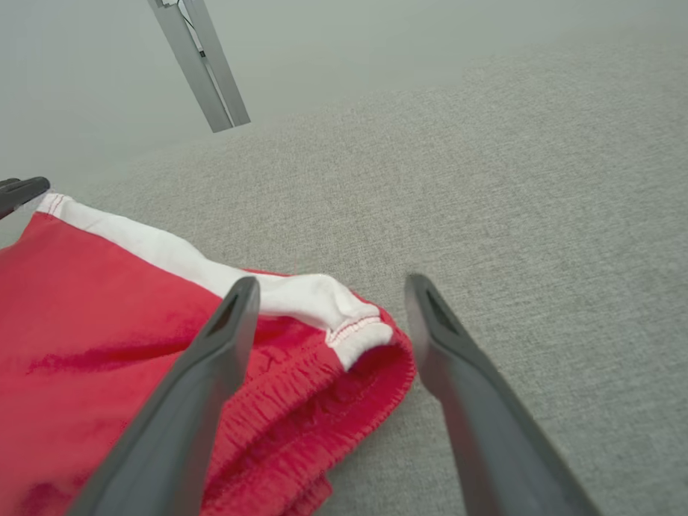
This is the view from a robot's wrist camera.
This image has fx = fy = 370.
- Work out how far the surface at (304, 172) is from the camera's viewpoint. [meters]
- 0.256m.
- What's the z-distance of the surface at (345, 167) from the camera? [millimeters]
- 250mm.
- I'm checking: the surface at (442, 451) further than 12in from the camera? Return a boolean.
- False
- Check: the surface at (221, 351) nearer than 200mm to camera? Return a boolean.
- True
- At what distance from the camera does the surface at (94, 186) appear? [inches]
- 13.1in.
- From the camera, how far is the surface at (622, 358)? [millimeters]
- 133mm.
